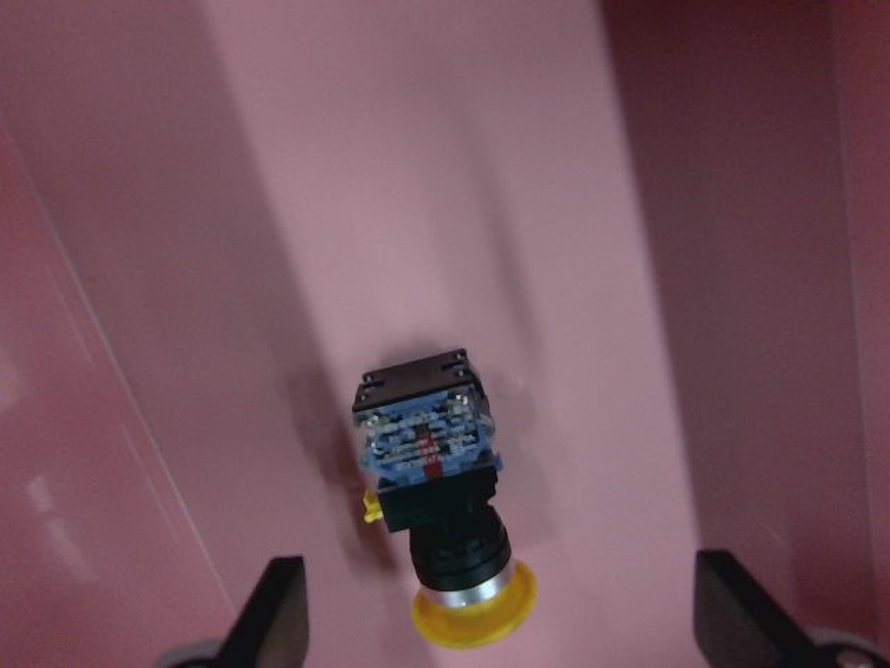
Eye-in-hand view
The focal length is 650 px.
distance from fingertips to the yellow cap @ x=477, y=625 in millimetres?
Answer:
33
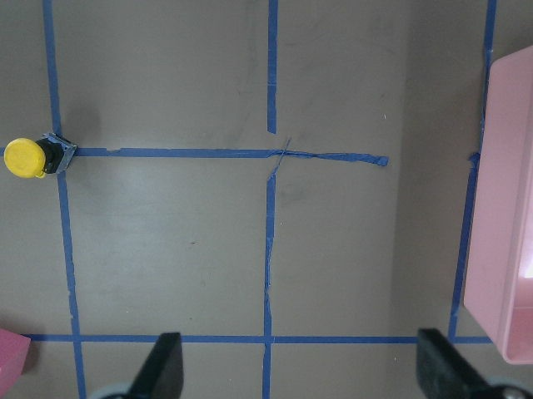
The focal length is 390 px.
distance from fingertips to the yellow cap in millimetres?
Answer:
335
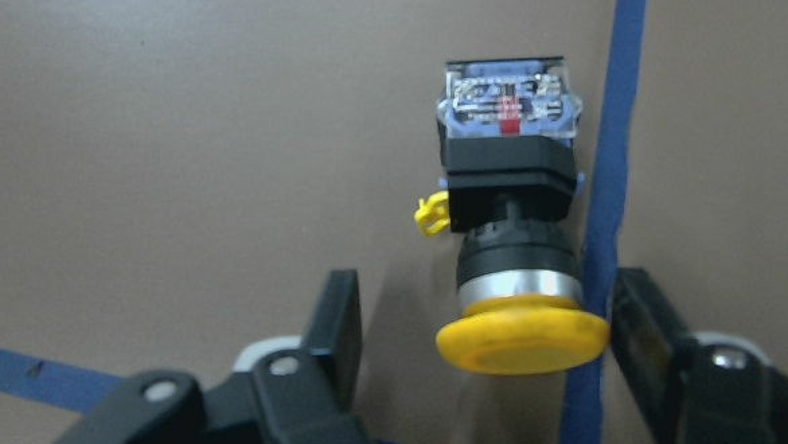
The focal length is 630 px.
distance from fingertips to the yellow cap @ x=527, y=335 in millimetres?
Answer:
32
